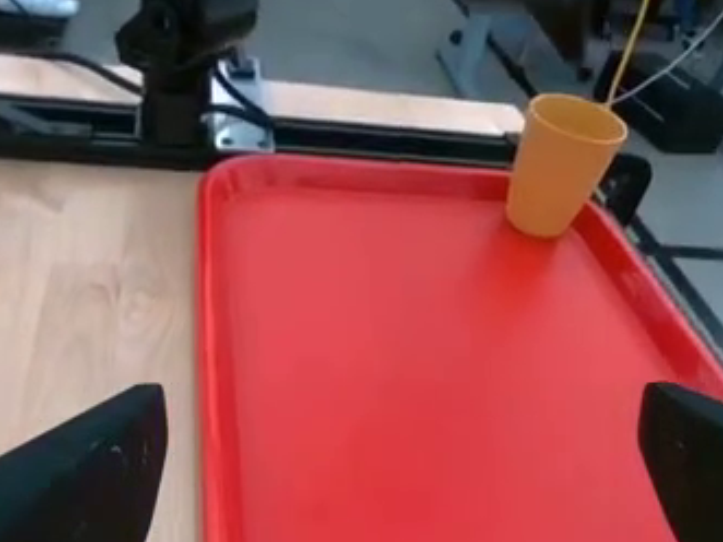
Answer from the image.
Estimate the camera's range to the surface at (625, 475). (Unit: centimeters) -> Roughly 42.4 centimeters
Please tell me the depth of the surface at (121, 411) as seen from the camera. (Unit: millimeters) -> Roughly 91 millimeters
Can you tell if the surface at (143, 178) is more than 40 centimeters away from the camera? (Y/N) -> Y
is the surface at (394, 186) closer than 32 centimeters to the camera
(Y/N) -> N
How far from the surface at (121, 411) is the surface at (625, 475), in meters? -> Roughly 0.396 meters
